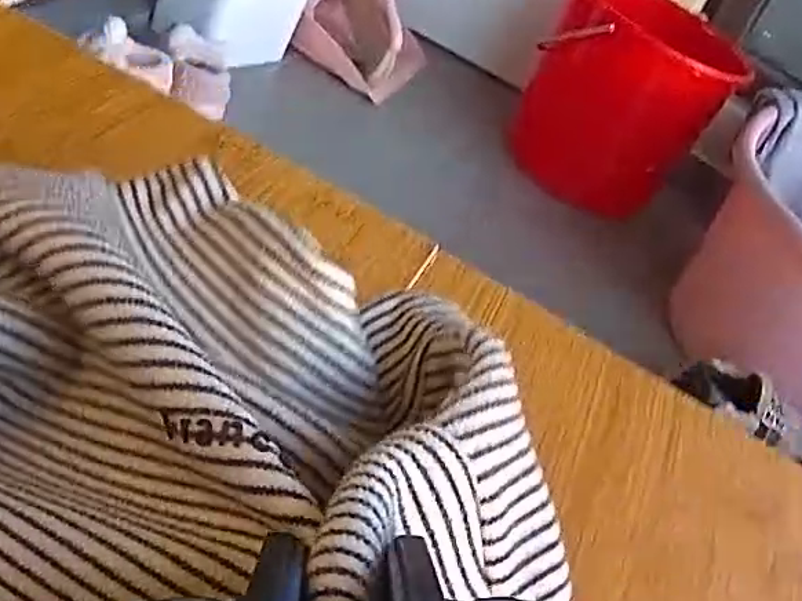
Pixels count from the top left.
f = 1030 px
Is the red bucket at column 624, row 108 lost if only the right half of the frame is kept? no
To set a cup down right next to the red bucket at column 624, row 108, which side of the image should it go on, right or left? right
